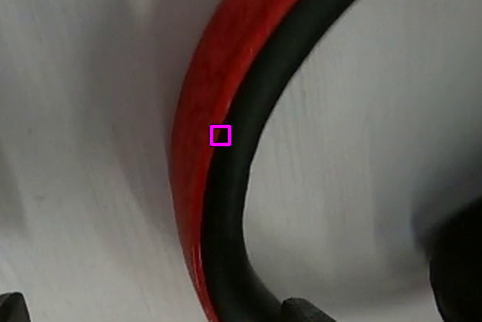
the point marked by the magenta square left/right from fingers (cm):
right: 1.6
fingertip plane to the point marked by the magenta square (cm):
2.3
